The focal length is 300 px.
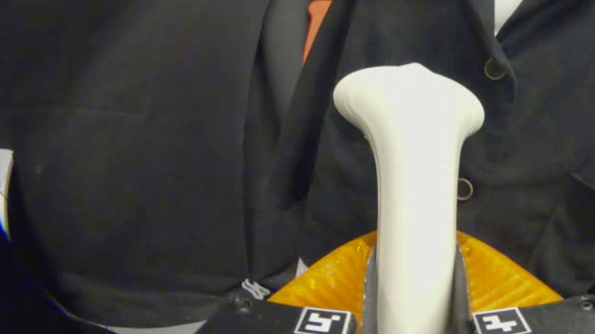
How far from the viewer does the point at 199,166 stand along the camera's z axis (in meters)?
0.763

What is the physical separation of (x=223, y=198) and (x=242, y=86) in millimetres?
355

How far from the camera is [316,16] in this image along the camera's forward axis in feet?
2.146

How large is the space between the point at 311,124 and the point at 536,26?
241 mm

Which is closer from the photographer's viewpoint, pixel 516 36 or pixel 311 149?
pixel 516 36

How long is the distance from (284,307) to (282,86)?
0.722 metres

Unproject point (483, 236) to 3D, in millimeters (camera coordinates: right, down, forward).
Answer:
(154, 78, 219)

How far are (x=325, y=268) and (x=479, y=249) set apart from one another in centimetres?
6.5

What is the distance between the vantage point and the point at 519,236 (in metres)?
0.200

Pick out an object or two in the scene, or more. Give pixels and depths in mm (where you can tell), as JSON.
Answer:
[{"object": "white garment steamer", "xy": [412, 184], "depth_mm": 114}, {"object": "black cloth wall", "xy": [144, 101]}, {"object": "black jacket", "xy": [540, 83], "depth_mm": 164}]

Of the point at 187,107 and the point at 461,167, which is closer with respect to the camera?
the point at 461,167

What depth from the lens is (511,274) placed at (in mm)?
83

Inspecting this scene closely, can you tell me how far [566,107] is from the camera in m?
0.156

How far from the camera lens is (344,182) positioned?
0.909 feet

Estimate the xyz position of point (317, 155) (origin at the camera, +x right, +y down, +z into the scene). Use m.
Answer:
(0.020, -0.013, 0.300)

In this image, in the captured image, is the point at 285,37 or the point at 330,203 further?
the point at 285,37

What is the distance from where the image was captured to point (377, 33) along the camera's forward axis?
0.769 feet

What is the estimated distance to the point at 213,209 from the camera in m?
0.841
